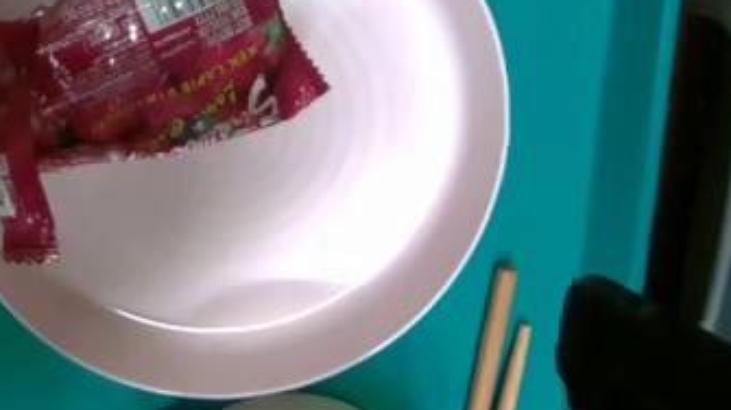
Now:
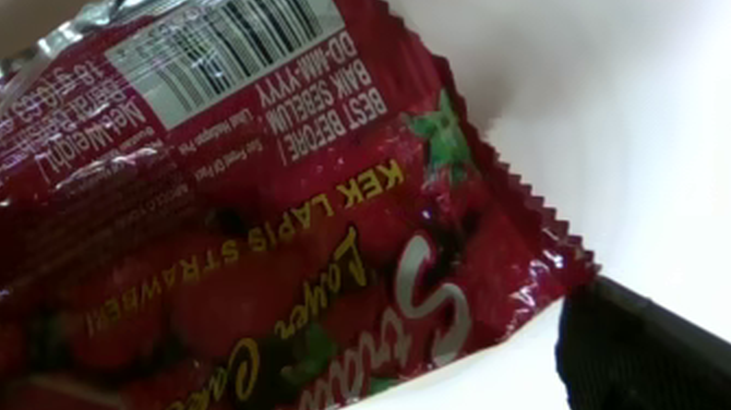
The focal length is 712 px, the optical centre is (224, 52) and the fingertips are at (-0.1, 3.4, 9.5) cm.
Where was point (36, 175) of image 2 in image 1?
[81, 47]
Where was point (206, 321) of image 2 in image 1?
[158, 115]
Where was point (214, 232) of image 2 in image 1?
[165, 84]
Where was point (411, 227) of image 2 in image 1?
[257, 73]
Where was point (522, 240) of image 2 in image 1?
[304, 77]
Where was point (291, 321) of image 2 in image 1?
[198, 114]
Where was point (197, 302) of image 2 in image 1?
[154, 109]
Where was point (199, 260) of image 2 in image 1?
[156, 95]
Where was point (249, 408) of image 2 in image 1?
[176, 139]
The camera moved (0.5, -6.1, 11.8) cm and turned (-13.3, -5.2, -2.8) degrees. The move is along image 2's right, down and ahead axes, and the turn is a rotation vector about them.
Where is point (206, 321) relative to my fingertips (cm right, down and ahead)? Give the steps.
Match in image 1: (158, 115)
Lens distortion: small
With the camera's turn undone = (158, 115) rotated by (13.3, 5.2, 2.8) degrees = (224, -53)
Disparity in y = -53 - 321 = -374 px
Pixels from centre = -53 - 52 = -105 px
Depth = (focal length * move down - pixels from centre * move ahead) / disparity = (712 * (-6.1) - (-105) * 11.8) / (-374) = (-4343.2 - (-1239)) / (-374) = -3104.2 / (-374) = 8.3 cm
Right of the camera = (x - centre x) * depth / focal length = (206 - 224) * 8.3 / 712 = -0.2 cm
Down from the camera = (y - centre y) * depth / focal length = (321 - 52) * 8.3 / 712 = 3.1 cm
From the fingertips = (right, down, depth) - fingertips = (-0.2, 3.1, 8.3) - (-0.1, 3.4, 9.5) = (-0.1, -0.3, -1.2) cm
Would the fingertips close on that exact spot? yes
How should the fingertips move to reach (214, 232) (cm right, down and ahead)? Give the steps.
Match in image 1: (165, 84)
Lens distortion: small
With the camera's turn undone = (165, 84) rotated by (13.3, 5.2, 2.8) degrees = (232, -84)
Disparity in y = -84 - 232 = -316 px
Pixels from centre = -84 - 52 = -136 px
Depth = (focal length * move down - pixels from centre * move ahead) / disparity = (712 * (-6.1) - (-136) * 11.8) / (-316) = (-4343.2 - (-1604.8)) / (-316) = -2738.4 / (-316) = 8.7 cm
Right of the camera = (x - centre x) * depth / focal length = (214 - 224) * 8.7 / 712 = -0.1 cm
Down from the camera = (y - centre y) * depth / focal length = (232 - 52) * 8.7 / 712 = 2.2 cm
From the fingertips = (right, down, depth) - fingertips = (-0.1, 2.2, 8.7) - (-0.1, 3.4, 9.5) = (0.0, -1.2, -0.8) cm
Would the fingertips close on that exact spot? maybe
